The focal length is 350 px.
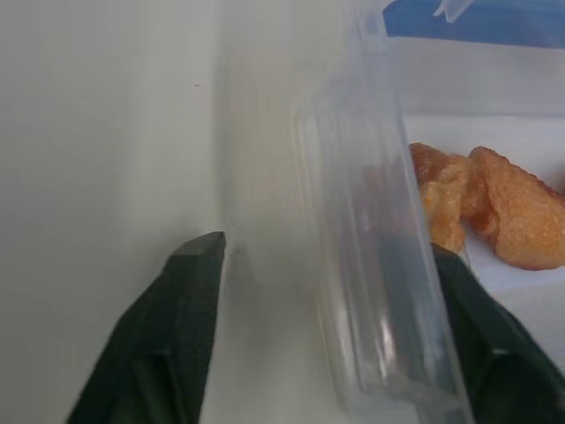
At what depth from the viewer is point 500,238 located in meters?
0.122

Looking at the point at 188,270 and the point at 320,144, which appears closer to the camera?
the point at 188,270

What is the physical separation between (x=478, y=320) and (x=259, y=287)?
0.200 ft

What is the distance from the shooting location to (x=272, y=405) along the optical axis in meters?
0.098

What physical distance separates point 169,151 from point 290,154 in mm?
42

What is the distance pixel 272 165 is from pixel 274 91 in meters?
0.031

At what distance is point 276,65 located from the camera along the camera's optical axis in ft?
0.446

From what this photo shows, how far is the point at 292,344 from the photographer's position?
0.103 m

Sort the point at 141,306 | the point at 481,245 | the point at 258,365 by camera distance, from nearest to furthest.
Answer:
1. the point at 141,306
2. the point at 258,365
3. the point at 481,245

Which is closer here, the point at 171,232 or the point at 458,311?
the point at 458,311

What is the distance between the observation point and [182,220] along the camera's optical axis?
0.110 m

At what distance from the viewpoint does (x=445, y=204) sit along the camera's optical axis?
12.1 centimetres

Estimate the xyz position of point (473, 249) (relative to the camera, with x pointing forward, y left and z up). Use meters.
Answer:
(0.139, -0.077, -0.015)

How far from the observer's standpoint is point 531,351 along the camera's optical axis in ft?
0.207

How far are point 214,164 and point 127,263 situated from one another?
4.2 cm

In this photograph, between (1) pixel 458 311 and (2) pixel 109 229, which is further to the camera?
(2) pixel 109 229

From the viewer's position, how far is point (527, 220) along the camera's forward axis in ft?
0.400

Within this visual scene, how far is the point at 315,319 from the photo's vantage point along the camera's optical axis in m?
0.107

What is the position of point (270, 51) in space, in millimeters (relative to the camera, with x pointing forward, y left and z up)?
(137, 5, 64)

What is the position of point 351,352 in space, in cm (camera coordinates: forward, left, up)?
(10.4, -2.1, -4.2)

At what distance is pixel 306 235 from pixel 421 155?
0.055 meters

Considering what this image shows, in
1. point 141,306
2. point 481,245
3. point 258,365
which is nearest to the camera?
point 141,306

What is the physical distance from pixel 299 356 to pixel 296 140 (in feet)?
0.242
